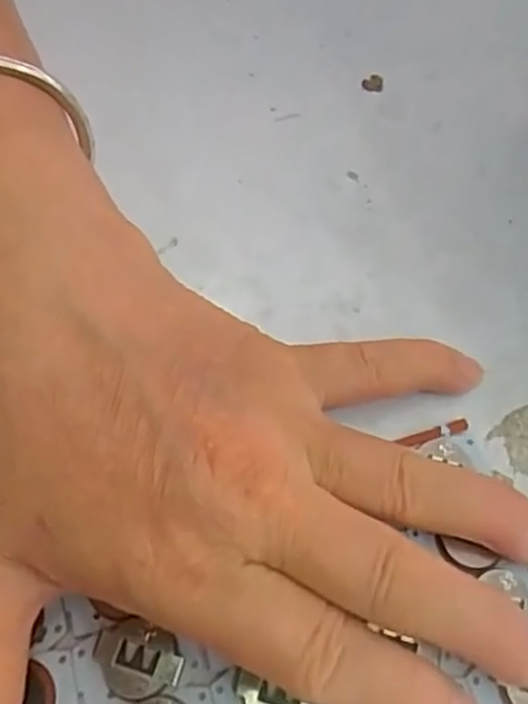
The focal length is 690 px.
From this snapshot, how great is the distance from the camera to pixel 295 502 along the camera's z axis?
162mm

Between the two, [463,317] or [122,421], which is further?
[463,317]

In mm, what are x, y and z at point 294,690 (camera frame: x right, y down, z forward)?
(7, 74, 160)

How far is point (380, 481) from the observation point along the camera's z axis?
174 millimetres

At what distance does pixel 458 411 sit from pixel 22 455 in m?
0.123

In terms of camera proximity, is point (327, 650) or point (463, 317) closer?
point (327, 650)

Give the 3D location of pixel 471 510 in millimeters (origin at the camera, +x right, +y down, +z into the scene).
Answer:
(53, 40, 179)

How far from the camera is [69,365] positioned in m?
0.155

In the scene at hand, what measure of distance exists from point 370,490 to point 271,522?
29 mm

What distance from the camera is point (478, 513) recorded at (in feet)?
0.585

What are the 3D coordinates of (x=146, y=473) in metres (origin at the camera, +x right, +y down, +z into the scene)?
(-0.025, 0.026, 0.152)

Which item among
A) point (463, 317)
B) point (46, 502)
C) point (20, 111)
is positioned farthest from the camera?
point (463, 317)

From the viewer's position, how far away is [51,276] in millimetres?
158

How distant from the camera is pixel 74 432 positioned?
15.1 centimetres

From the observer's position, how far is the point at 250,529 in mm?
156

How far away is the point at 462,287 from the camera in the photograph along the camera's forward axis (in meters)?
0.236

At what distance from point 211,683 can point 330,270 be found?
0.124m

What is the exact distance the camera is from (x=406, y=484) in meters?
0.175

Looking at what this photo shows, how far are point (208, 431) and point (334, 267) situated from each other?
3.54 inches

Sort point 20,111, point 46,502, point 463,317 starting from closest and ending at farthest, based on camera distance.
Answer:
point 46,502
point 20,111
point 463,317

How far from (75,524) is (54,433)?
1.9 cm
